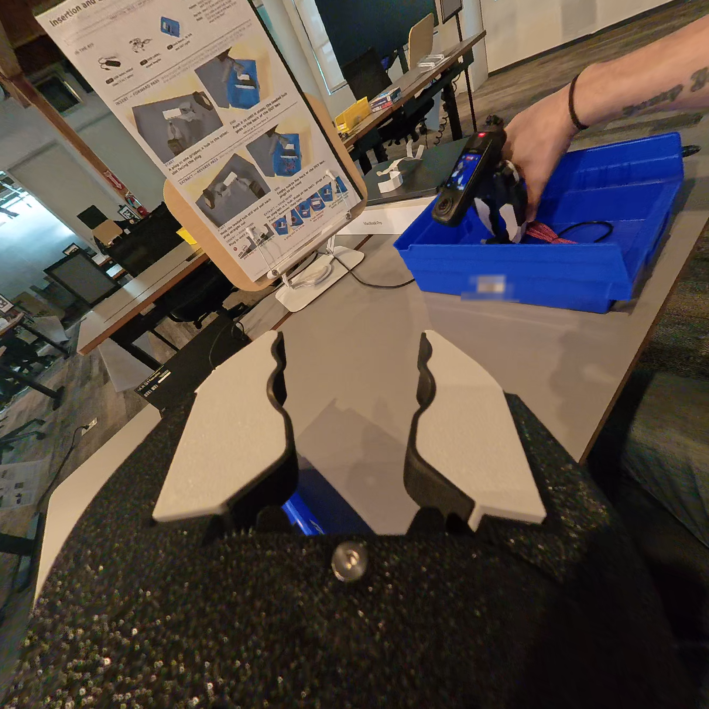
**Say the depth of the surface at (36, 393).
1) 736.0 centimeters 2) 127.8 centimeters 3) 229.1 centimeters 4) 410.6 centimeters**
4

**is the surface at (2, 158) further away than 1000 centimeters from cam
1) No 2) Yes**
1

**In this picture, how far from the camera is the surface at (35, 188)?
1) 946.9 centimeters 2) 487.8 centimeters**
2

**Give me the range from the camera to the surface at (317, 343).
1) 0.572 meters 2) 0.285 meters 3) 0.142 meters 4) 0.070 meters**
1

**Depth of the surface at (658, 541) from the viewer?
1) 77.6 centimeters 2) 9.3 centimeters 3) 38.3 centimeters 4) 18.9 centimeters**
3

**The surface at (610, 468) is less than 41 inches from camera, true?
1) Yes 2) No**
1

